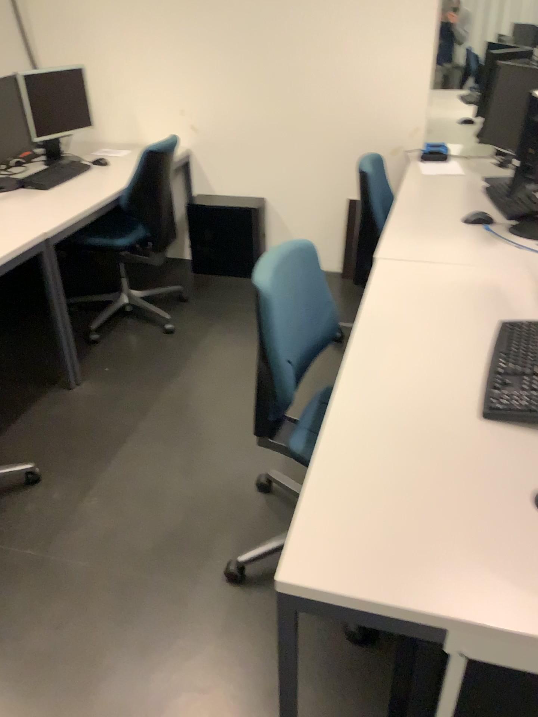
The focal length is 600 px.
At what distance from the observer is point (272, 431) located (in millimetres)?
1714

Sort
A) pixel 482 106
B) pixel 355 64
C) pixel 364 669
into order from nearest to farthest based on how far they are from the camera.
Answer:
1. pixel 364 669
2. pixel 482 106
3. pixel 355 64

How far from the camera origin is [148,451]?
2.36 meters

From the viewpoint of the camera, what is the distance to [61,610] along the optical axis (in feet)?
5.66

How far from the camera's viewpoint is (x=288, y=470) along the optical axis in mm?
2182

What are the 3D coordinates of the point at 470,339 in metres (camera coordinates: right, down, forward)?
(0.54, -0.03, 1.60)

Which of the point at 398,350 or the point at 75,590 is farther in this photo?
the point at 75,590

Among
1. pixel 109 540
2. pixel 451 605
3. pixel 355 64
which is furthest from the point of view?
pixel 355 64

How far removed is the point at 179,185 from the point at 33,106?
896 millimetres

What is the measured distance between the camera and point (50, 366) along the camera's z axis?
2908 millimetres

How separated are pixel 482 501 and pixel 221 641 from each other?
933 millimetres

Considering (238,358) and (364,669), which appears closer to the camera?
(364,669)

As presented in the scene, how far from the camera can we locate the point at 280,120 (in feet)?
11.5

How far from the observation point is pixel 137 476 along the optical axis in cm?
223

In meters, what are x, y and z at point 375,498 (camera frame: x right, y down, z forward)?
(0.19, 0.27, 1.07)

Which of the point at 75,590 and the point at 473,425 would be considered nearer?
the point at 473,425

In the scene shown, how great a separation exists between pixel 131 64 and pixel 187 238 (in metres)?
1.08

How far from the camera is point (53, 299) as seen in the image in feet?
8.17

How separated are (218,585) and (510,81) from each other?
2.55 meters

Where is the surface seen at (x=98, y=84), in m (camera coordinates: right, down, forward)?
(-1.05, -1.65, 3.69)

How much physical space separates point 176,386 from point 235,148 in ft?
5.54

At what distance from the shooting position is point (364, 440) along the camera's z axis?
1.23 meters

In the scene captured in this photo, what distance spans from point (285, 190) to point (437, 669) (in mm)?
3117
